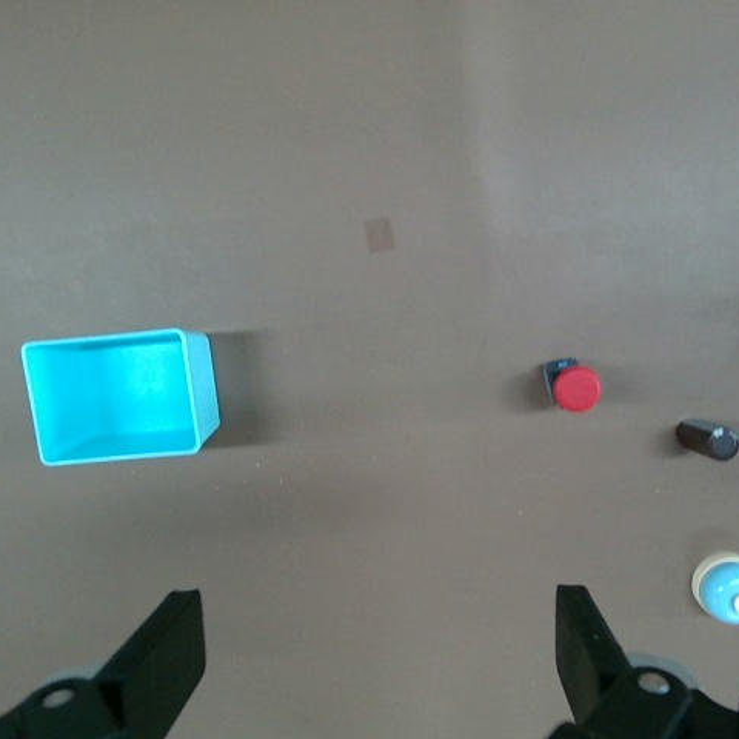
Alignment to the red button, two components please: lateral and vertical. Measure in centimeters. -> right by 14.0 centimeters; up by 2.7 centimeters
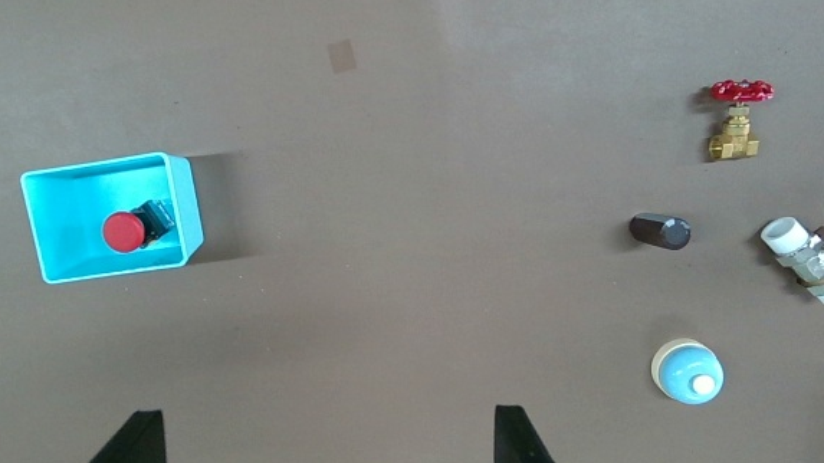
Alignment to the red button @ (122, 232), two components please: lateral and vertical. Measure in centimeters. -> left by 21.6 centimeters; up by 1.2 centimeters
